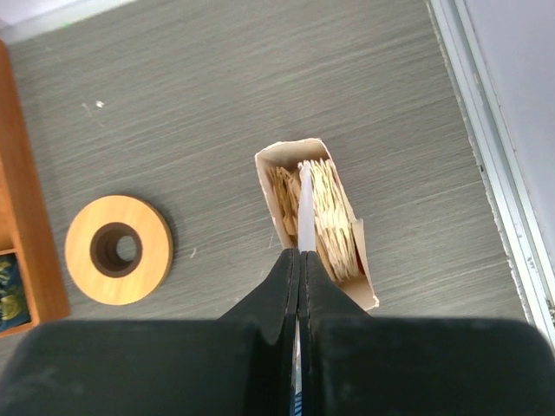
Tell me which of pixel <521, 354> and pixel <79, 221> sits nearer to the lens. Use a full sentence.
Between pixel <521, 354> and pixel <79, 221>, the lens is nearest to pixel <521, 354>.

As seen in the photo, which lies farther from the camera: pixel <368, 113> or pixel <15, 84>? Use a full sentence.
Of pixel <368, 113> and pixel <15, 84>, the one with the larger depth is pixel <15, 84>.

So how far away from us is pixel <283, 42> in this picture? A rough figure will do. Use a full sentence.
As far as I can tell, pixel <283, 42> is 0.43 m from the camera.

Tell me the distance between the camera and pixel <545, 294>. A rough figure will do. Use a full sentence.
As far as I can tell, pixel <545, 294> is 0.38 m from the camera.

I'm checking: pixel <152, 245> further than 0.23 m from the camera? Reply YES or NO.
YES.

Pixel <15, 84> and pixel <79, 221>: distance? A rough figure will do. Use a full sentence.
The segment joining pixel <15, 84> and pixel <79, 221> has a length of 0.20 m.

